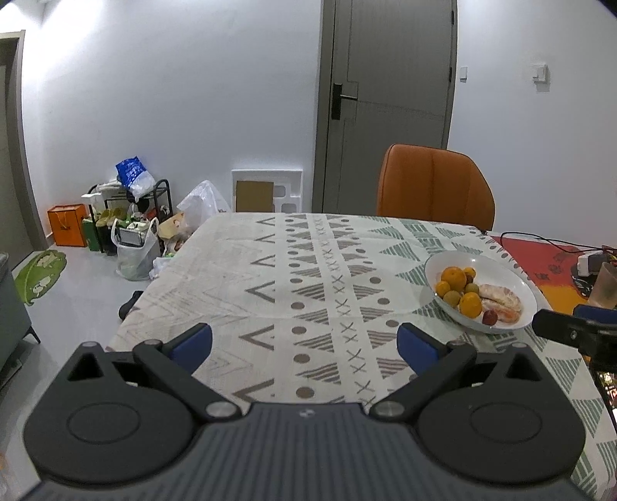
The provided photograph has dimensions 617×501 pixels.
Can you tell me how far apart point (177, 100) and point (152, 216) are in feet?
2.599

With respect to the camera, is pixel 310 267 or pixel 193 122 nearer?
pixel 310 267

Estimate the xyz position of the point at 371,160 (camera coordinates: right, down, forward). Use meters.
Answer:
(0.425, -0.630, 1.758)

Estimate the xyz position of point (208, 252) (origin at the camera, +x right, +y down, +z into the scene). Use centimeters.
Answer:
(-17.8, -1.0, 50.4)

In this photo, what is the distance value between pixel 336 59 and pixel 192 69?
90.7 centimetres

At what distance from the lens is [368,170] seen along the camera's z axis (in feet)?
5.881

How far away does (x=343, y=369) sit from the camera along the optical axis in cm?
30.1

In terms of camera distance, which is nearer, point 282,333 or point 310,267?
point 282,333

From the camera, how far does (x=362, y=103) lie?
1576 millimetres

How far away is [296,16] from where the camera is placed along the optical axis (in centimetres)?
128.5

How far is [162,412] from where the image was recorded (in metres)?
0.053

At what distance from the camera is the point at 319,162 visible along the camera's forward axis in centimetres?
176.7

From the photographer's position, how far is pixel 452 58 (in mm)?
1371

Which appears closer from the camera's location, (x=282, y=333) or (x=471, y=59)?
(x=282, y=333)

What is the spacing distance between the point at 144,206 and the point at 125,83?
92.0 cm

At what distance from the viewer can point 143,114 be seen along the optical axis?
5.075 ft

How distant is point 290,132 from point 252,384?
1671 millimetres

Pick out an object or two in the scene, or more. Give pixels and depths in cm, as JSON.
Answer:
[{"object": "orange chair", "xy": [435, 185], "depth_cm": 90.9}, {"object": "white bowl", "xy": [507, 273], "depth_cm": 42.5}, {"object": "rack", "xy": [166, 197], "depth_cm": 181.6}]
